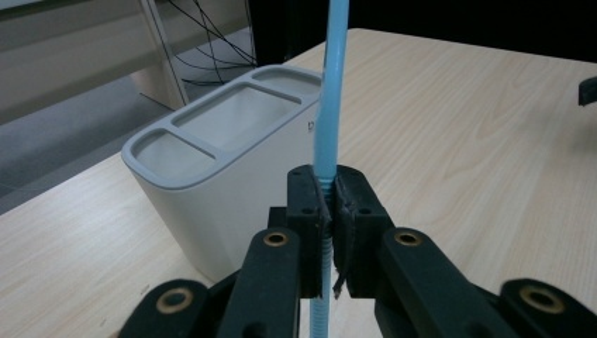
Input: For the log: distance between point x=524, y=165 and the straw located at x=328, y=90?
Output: 31.0 cm
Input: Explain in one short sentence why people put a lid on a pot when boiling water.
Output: A lid traps heat and steam, so the water boils faster.
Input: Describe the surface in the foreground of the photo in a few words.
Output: A light wood-grain tabletop
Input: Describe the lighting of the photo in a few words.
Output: Soft, fairly even indoor light
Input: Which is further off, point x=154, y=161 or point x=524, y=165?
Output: Point x=524, y=165
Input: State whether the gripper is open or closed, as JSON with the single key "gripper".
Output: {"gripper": "closed"}
